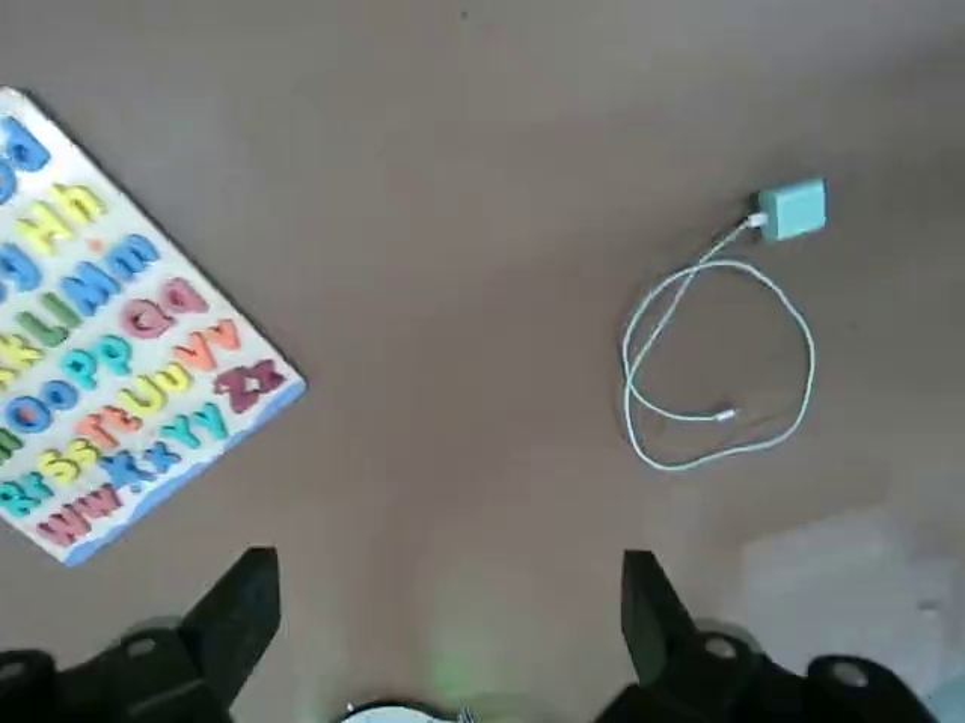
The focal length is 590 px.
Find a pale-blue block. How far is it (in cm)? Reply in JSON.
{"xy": [795, 210], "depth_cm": 48.1}
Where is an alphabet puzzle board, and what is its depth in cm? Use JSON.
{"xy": [136, 375], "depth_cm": 49.2}
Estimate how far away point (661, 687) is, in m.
0.085
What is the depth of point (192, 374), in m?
0.497
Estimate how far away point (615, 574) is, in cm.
63.7
